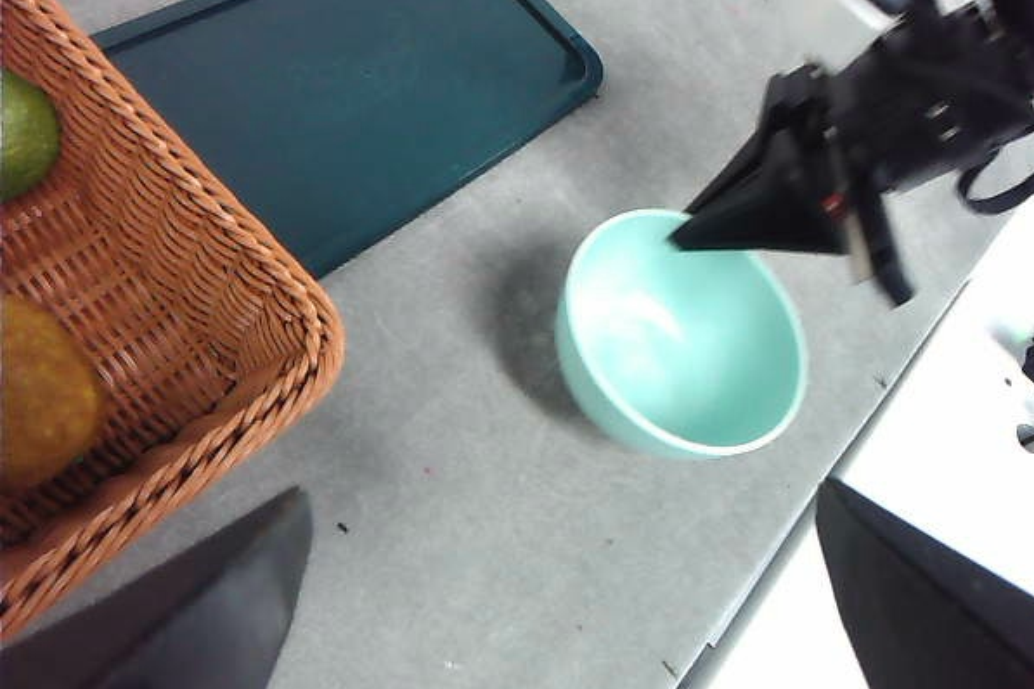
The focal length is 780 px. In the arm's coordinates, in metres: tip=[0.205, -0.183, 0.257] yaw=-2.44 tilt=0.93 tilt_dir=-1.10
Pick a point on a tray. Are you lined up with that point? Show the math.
Tray: pixel (348, 80)
Where the gripper would land if lowered straight down: (404, 678)
Offset right in the image ≈ -0.062 m
Offset up in the image ≈ 0.294 m
Image right, in the arm's axes = (cos(yaw), sin(yaw)) = (cos(-2.44), sin(-2.44)) = (-0.764, -0.645)
Image up, in the arm's axes = (-sin(yaw), cos(yaw)) = (0.645, -0.764)
Move = offset right × image right + offset up × image up = -0.062 × (-0.764, -0.645) + 0.294 × (0.645, -0.764) = (0.237, -0.185) m
Target = tip + move = (0.205, -0.183) + (0.237, -0.185) = (0.442, -0.368) m
Length of the move = √(0.237² + (-0.185)²) = 0.301 m
Lined up (within 0.02 m)? 0.301 ≥ 0.02, so no
